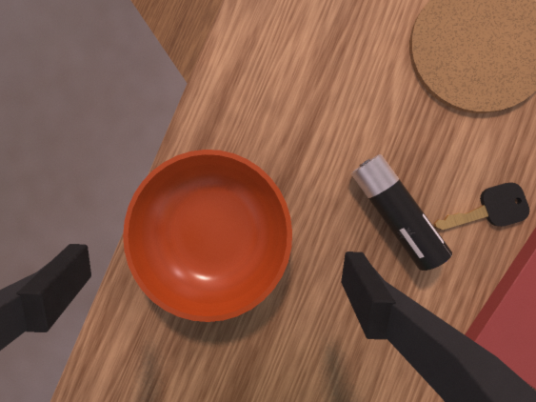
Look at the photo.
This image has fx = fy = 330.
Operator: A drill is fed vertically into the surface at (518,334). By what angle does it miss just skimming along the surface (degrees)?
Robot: 90
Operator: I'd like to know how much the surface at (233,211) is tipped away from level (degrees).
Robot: 0
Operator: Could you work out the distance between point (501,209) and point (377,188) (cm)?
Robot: 8.2
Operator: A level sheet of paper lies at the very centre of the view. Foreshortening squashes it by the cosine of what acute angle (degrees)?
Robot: 1
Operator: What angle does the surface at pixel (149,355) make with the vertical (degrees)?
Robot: 90
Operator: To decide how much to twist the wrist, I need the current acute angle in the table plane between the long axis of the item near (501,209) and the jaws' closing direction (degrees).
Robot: 19
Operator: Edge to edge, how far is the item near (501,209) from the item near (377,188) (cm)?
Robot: 0.7
